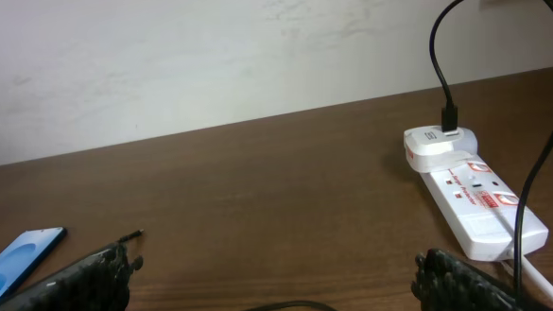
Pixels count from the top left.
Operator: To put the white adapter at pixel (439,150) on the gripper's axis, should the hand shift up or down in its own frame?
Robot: down
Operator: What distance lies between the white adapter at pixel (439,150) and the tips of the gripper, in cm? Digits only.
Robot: 29.5
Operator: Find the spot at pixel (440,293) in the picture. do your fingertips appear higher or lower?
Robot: higher
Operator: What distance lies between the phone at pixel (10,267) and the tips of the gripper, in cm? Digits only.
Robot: 44.8
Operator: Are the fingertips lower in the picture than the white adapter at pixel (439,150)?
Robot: yes
